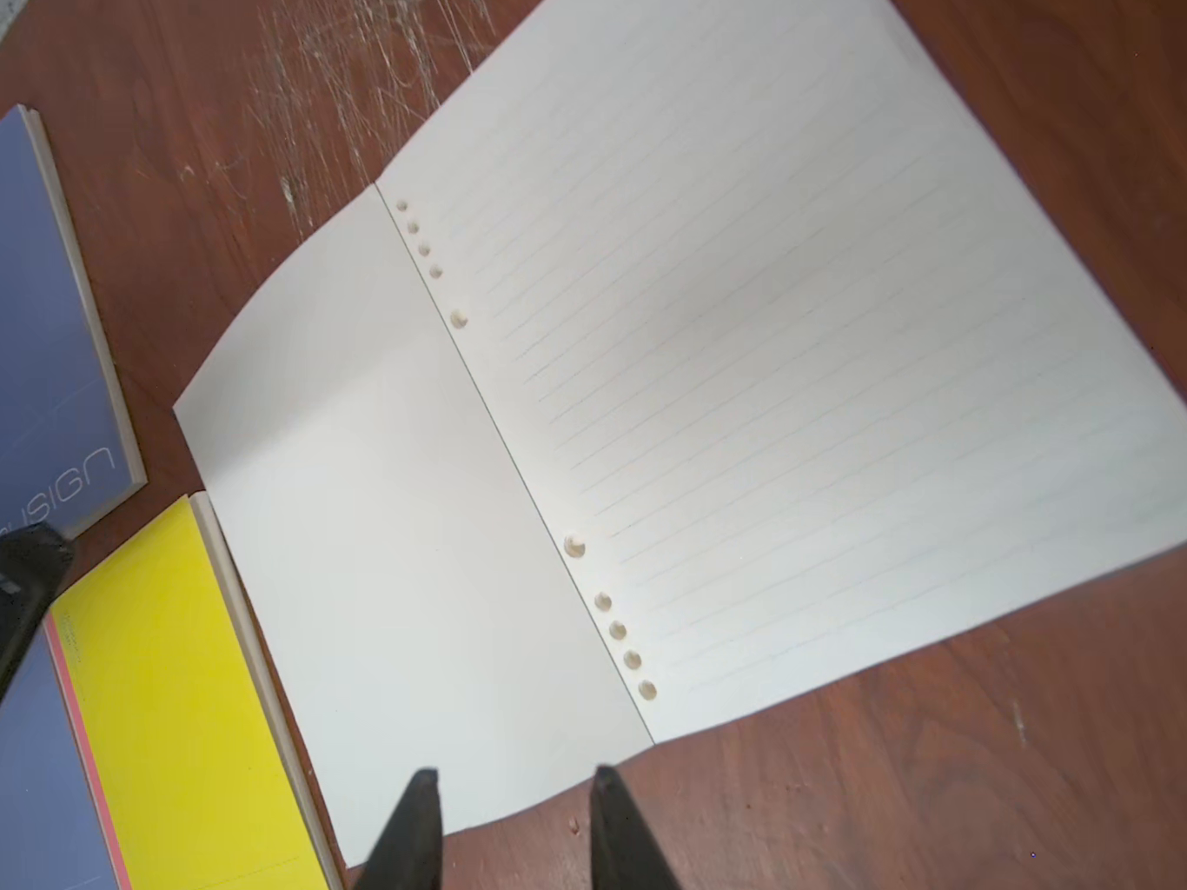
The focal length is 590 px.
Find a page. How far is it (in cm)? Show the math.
Pixel: (424, 621)
Endpoints: (250, 300), (505, 814)
Span in the image = √((505 − 250)² + (814 − 300)²) = 574 px
Real span ≈ 22.1 cm
Distance = focal length × real span / span in the image = 590 × 22.1 / 574 = 22.7 cm
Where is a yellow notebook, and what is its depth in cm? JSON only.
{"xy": [210, 839], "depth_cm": 27.4}
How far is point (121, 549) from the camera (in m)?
0.291
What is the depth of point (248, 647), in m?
0.261
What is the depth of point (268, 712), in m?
0.256
